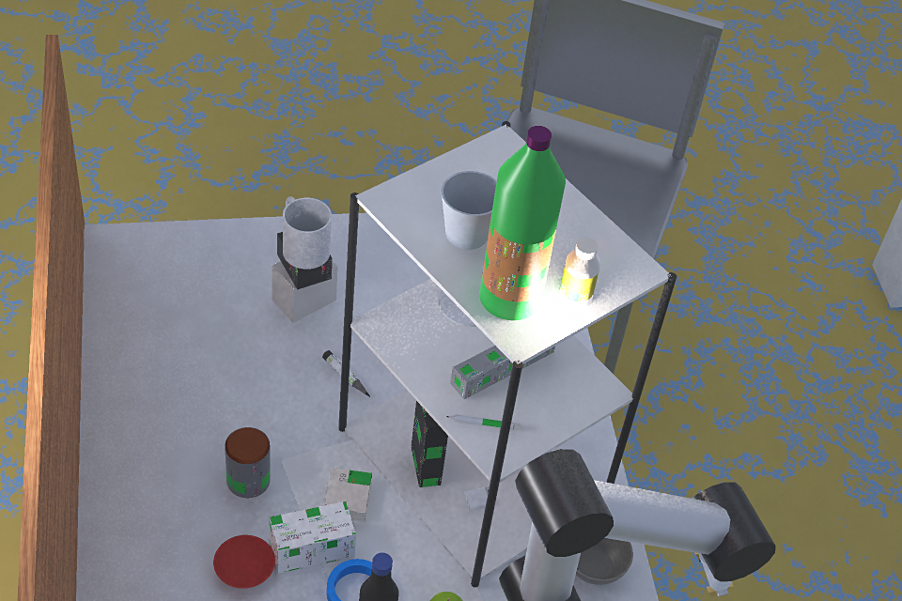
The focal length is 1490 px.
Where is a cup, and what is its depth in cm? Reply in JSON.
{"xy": [468, 208], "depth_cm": 216.7}
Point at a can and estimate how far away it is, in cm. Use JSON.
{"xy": [247, 462], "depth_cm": 244.3}
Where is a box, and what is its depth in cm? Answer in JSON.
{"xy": [312, 536], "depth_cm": 240.3}
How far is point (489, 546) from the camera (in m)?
2.493
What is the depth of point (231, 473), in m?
2.481
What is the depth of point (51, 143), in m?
2.386
